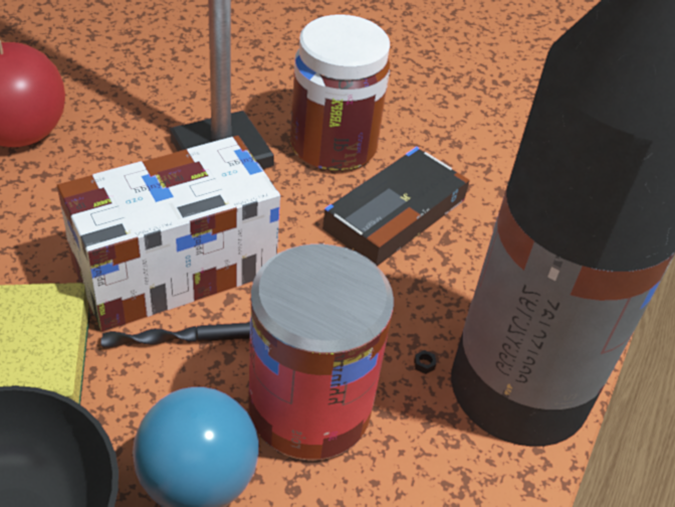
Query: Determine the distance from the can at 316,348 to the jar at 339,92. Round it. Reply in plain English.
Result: Estimated: 25 centimetres.
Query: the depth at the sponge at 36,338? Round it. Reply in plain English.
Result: About 51 centimetres from the camera.
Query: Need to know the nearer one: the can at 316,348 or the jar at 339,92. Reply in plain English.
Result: Should be the can.
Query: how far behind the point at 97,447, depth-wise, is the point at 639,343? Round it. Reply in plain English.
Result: The gap is 108 centimetres.
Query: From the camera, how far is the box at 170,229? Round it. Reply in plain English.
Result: Maybe 52 centimetres.
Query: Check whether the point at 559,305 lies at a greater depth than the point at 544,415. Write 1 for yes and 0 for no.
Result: 0
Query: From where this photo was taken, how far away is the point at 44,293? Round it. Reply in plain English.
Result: Close to 53 centimetres.
